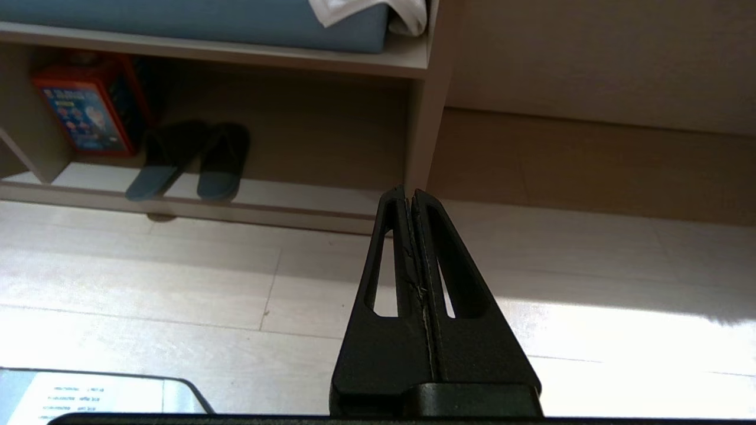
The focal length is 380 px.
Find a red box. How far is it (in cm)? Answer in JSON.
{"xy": [85, 90], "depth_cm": 77.9}
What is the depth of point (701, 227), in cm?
95.3
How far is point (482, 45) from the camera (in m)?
1.024
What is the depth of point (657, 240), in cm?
92.1
